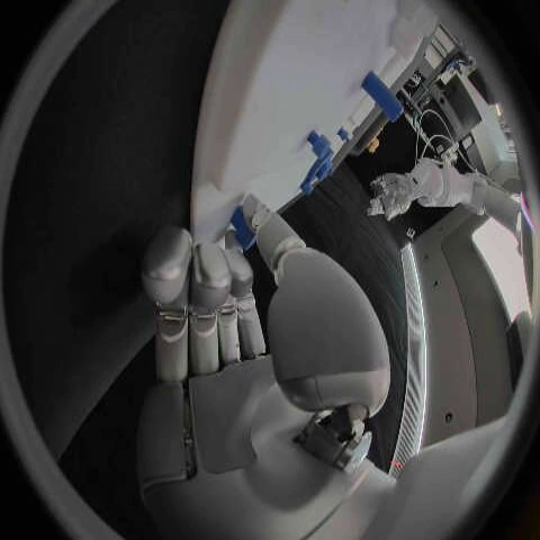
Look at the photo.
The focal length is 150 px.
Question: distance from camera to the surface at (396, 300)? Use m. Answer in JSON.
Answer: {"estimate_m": 1.39}

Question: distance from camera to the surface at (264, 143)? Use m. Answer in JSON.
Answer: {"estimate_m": 0.06}

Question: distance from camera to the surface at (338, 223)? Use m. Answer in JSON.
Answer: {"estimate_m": 1.29}

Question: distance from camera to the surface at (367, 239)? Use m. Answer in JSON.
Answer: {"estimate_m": 1.48}

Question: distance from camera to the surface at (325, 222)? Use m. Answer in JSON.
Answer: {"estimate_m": 1.20}

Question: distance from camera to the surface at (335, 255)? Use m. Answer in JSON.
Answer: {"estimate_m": 1.11}

